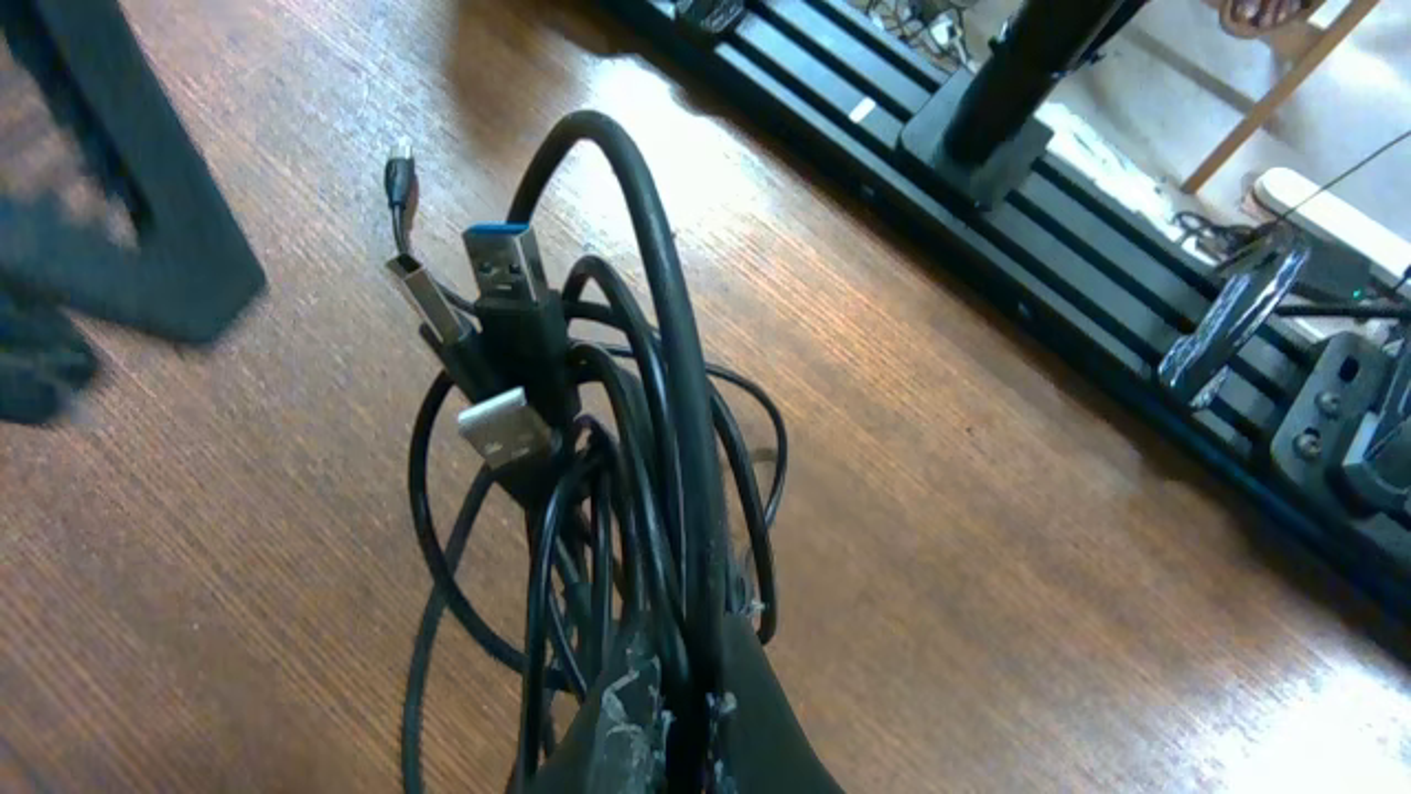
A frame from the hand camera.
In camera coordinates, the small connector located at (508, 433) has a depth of 5.1 in.
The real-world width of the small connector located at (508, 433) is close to 0.5 in.
